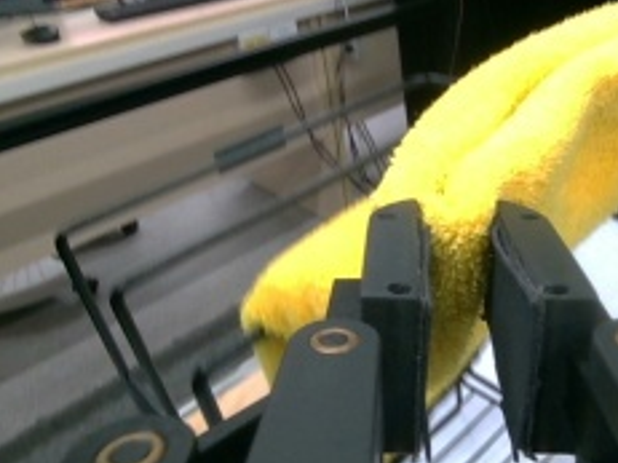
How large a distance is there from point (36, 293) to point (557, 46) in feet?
5.81

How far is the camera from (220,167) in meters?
1.49

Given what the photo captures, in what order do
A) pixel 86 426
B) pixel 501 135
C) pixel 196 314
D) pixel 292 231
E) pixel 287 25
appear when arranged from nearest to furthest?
pixel 501 135, pixel 86 426, pixel 287 25, pixel 196 314, pixel 292 231

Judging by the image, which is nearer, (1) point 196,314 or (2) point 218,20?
(2) point 218,20

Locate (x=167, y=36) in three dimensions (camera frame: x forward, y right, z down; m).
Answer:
(1.322, -0.305, -0.430)

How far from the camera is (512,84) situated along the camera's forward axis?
0.474 ft

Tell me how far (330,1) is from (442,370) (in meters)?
1.56

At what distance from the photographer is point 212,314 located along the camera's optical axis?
1616 mm

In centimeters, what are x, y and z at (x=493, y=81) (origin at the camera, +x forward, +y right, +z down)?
(14.6, 4.8, -3.9)

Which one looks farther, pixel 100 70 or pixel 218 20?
pixel 218 20

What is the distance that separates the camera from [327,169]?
1756 millimetres

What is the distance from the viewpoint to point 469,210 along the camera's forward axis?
0.10 meters

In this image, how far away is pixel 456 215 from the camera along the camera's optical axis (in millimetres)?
103

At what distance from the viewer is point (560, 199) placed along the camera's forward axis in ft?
0.41

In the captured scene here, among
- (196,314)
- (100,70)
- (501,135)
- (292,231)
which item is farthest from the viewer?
(292,231)

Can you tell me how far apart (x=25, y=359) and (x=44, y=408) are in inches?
8.34

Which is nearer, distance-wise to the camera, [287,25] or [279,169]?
[287,25]

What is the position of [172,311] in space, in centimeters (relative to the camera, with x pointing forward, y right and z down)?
(165.6, -36.2, 21.7)

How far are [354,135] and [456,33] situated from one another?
486 mm

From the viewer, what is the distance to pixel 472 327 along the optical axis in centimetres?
10.1

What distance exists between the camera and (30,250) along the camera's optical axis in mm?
1355

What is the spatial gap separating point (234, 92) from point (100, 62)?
1.109ft

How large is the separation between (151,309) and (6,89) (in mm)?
711
